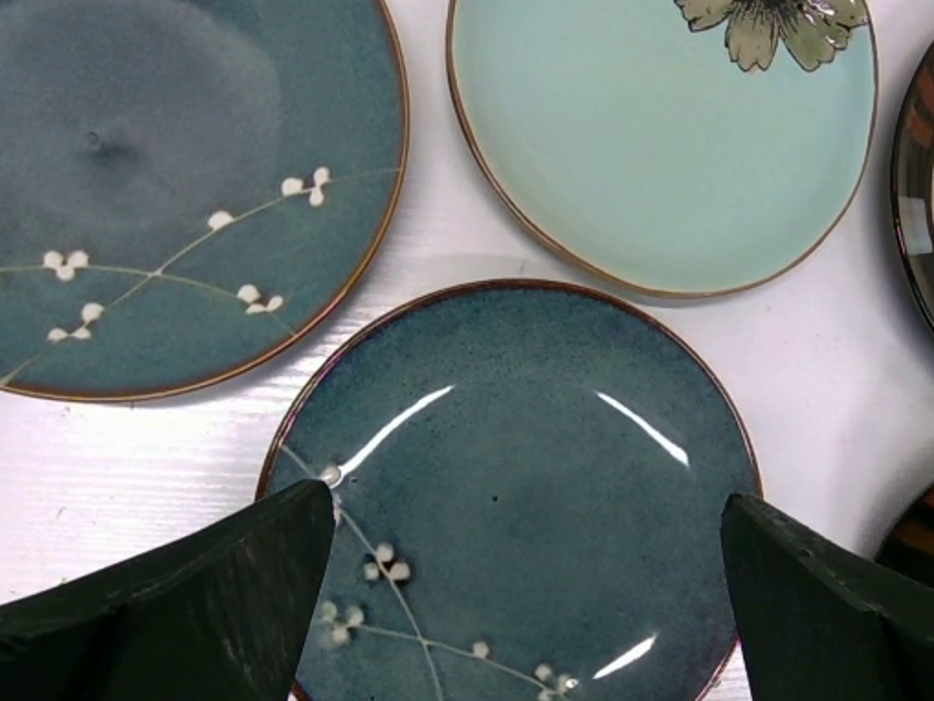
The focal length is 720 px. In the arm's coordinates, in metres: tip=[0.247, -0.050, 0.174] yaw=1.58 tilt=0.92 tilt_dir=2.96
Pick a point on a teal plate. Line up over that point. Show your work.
Teal plate: pixel (672, 129)
Spot straight below the gripper: (445, 466)
Offset right in the picture ≈ 0.097 m
Offset up in the picture ≈ 0.150 m
Picture right, in the arm's axes = (cos(yaw), sin(yaw)) = (cos(1.58), sin(1.58)) = (-0.009, 1.000)
Picture up, in the arm's axes = (-sin(yaw), cos(yaw)) = (-1.000, -0.009)
Move = offset right · picture right + offset up · picture up = 0.097 · (-0.009, 1.000) + 0.150 · (-1.000, -0.009) = (-0.151, 0.096) m
Goal = tip + move = (0.247, -0.050) + (-0.151, 0.096) = (0.096, 0.046) m
Distance to move = √((-0.151)² + 0.096²) = 0.179 m
Already lined up (within 0.02 m)? 0.179 ≥ 0.02, so no
